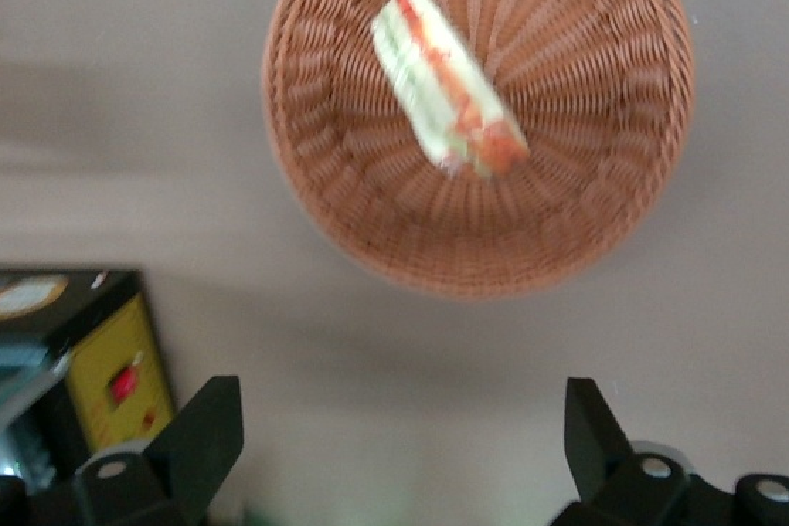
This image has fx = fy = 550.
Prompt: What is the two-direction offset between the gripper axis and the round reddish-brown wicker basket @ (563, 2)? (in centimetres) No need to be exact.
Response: Right: 9 centimetres, then up: 16 centimetres.

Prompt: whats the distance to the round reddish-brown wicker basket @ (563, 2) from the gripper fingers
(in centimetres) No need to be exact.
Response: 31 centimetres.

